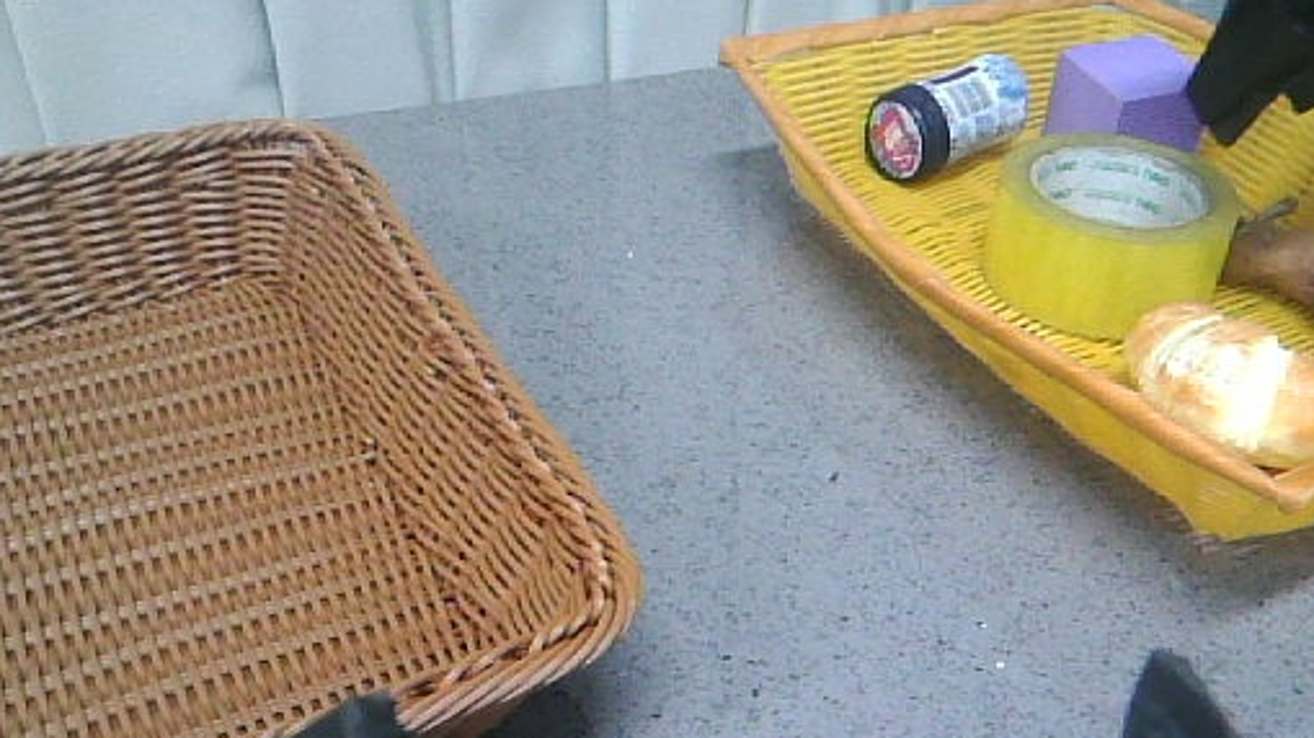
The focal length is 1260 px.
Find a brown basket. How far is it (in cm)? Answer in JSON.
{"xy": [272, 486], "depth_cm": 44.7}
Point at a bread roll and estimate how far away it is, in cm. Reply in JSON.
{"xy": [1219, 375], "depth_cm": 47.1}
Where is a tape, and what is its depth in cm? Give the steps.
Pixel: (1108, 228)
Edge pixels: (991, 207), (1222, 265)
Apparent span = √((1222 − 991)² + (265 − 207)²) = 238 px
Actual span ≈ 10.5 cm
Distance from the camera = focal length × actual span ÷ apparent span = 1260 × 10.5 ÷ 238 = 55.6 cm
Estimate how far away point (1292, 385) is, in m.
0.471
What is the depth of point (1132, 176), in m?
0.607
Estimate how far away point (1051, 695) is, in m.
0.419
